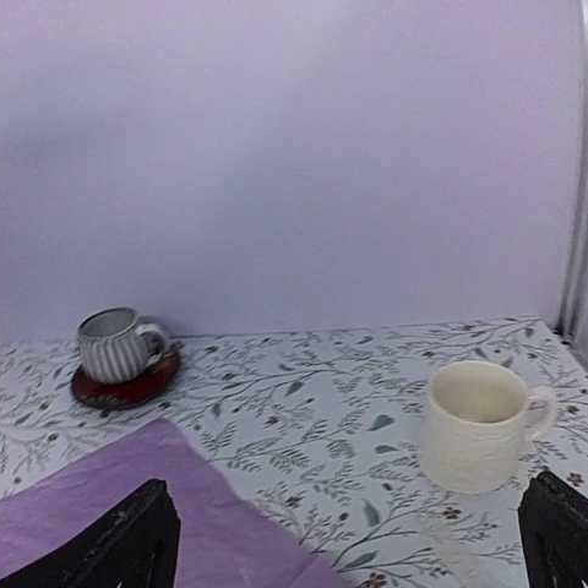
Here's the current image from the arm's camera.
In the gripper's forward direction, the gap from the tips to the grey striped mug measures 317 millimetres.
The sideways correction needed to align the end effector with the grey striped mug is 268 millimetres left.
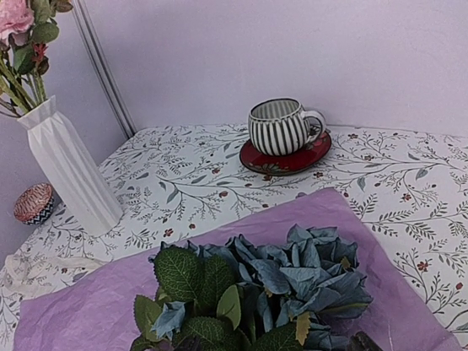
In the gripper's forward direction, the gap from the tips to the white vase @ [64, 159] measures 278 millimetres.
The sideways correction needed to align the end effector with the grey striped mug is 14 millimetres right.
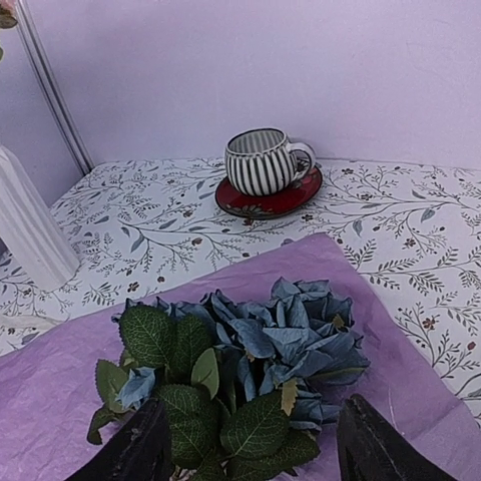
In the gripper's forward direction, the gap from the tips to the grey striped mug measures 376 millimetres.
The sideways correction needed to align the end effector with the white vase @ [10, 200] is 302 millimetres left.
